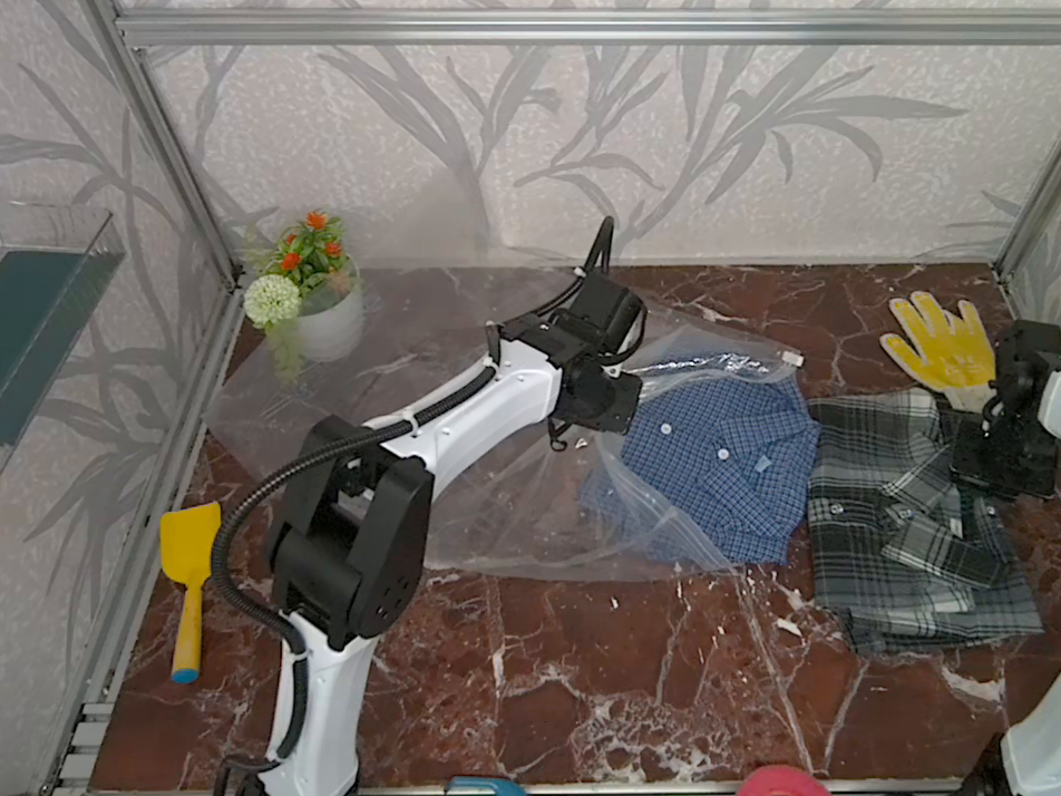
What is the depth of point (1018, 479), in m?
0.852
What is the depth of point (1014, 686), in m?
0.848
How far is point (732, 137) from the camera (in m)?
1.108
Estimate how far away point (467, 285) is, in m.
1.207
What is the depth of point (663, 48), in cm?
100.6
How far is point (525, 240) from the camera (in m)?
1.235
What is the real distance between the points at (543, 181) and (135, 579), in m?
0.711
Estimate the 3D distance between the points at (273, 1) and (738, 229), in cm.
69.3
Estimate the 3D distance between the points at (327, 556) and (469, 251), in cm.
75.5
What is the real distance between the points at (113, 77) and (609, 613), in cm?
85.7
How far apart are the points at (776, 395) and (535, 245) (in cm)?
42.9
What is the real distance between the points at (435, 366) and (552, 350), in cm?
46.4
